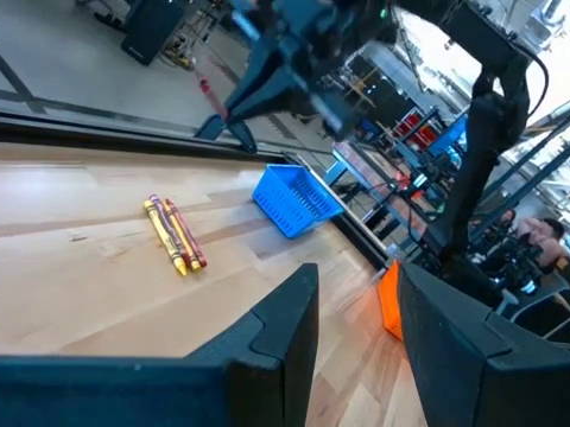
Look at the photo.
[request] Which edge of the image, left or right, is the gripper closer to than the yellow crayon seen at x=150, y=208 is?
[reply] right
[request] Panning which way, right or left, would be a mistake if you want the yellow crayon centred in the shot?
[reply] right
